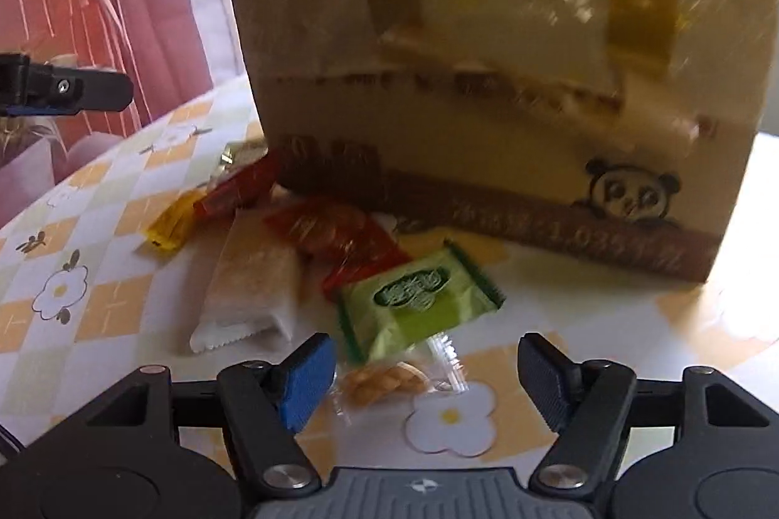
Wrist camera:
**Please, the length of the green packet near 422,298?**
0.073 m

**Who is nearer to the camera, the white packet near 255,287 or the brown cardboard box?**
the brown cardboard box

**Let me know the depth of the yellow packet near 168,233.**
0.296 m

